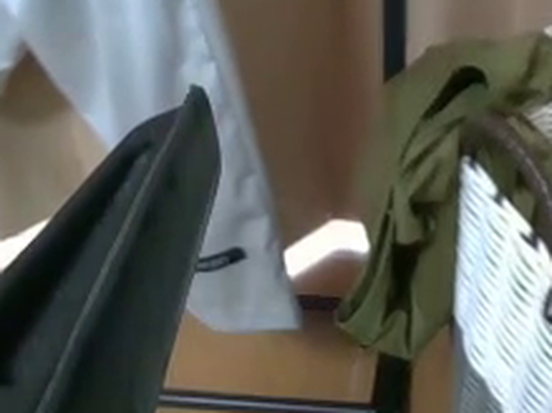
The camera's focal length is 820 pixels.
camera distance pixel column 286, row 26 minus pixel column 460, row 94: 16 in
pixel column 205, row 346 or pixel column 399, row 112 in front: pixel column 399, row 112
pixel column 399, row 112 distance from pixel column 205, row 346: 19 in
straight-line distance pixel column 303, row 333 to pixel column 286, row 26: 13 in
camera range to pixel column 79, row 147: 40 in
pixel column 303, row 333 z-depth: 36 in
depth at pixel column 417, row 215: 19 in
